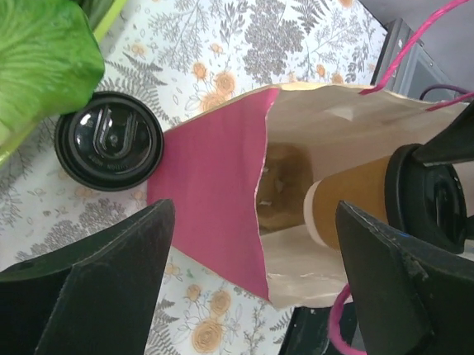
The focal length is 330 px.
Operator: Would moving the gripper 70 millimeters in its pointing direction leave it still before the black lid located at column 109, row 143? Return a boolean.
Robot: True
Operator: How far do I need to slide sideways to line up with the black lid located at column 109, row 143? Roughly is fine.
Robot: Left by 125 millimeters.
